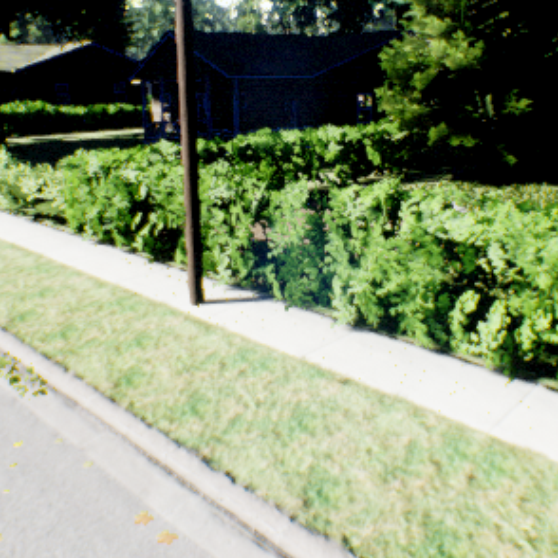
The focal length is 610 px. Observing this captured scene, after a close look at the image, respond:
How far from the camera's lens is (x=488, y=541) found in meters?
4.44

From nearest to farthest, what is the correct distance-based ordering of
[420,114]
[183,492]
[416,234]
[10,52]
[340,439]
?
[183,492], [340,439], [416,234], [420,114], [10,52]

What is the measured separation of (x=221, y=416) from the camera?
6018 millimetres

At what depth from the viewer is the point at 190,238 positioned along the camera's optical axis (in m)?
8.54

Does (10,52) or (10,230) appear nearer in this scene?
(10,230)

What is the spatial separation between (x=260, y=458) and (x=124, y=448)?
51.1 inches

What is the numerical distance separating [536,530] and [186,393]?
3.36m

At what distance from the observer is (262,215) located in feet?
32.1

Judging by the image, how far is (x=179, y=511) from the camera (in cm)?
500

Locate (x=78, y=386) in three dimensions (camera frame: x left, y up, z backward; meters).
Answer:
(2.08, -1.05, -6.66)

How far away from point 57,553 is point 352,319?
451cm

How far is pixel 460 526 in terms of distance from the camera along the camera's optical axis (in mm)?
4577

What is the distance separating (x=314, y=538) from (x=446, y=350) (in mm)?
3319

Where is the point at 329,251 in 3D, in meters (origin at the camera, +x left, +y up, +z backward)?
(-0.65, 0.40, -7.84)

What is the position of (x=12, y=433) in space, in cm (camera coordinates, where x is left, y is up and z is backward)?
(249, -138, -607)

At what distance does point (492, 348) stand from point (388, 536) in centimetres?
289

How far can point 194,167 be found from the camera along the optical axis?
824 centimetres

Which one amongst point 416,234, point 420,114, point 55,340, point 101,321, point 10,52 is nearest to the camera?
point 416,234

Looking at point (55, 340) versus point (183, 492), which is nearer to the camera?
point (183, 492)

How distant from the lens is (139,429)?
5.85 meters

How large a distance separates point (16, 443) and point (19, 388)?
3.55 ft

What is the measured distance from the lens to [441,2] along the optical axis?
56.0 feet
